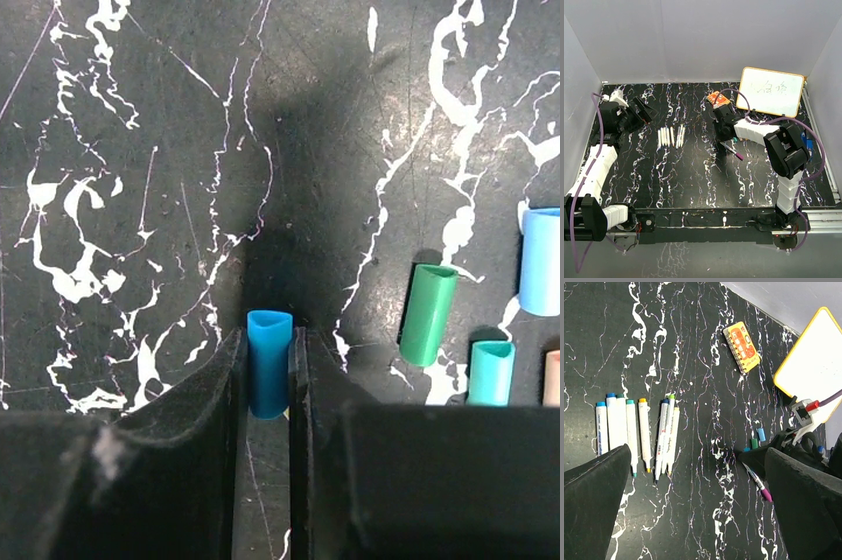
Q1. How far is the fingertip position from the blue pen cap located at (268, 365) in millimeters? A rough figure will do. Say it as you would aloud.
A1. Twenty millimetres.

